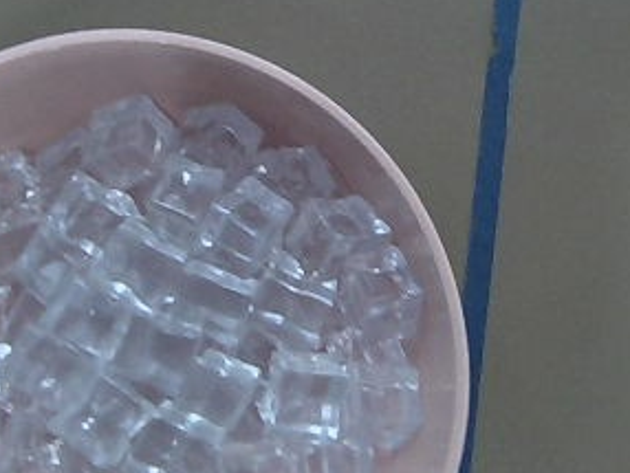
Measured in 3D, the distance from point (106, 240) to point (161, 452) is 7.1 centimetres.
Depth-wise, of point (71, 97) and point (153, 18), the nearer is point (71, 97).
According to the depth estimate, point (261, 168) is 34.0 centimetres from the camera.
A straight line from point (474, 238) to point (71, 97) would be 15.5 centimetres long.
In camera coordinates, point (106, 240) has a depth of 33.8 centimetres.
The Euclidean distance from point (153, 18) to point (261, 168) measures 9.1 centimetres.
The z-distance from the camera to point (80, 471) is 34.3 centimetres.
